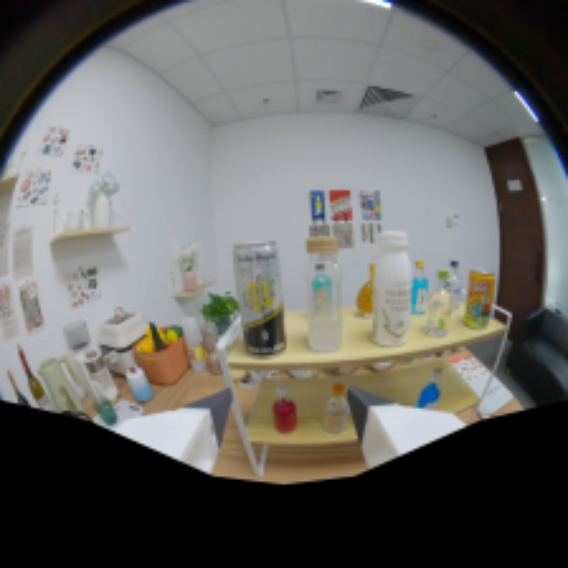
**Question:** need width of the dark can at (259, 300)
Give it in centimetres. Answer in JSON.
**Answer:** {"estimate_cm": 4.8}

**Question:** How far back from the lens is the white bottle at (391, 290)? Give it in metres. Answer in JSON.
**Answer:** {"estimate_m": 0.247}

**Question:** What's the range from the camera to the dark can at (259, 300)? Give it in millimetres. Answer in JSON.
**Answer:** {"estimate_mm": 255}

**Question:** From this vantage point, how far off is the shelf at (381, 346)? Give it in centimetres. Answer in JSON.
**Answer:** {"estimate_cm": 27.2}

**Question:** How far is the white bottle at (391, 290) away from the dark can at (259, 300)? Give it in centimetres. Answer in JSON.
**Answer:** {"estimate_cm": 15.9}

